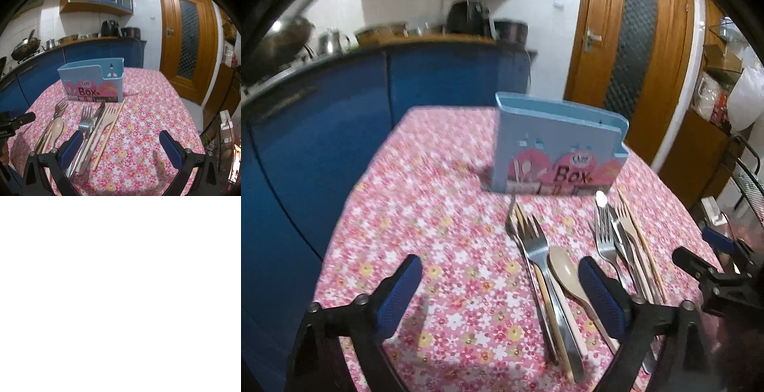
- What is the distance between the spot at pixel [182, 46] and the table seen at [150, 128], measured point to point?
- 53.2 inches.
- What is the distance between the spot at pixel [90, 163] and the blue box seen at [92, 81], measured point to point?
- 7.2 inches.
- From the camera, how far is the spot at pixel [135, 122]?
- 7.6 inches.
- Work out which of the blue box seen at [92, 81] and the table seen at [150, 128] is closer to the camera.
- The table.
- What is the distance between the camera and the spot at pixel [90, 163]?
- 4.9 inches.
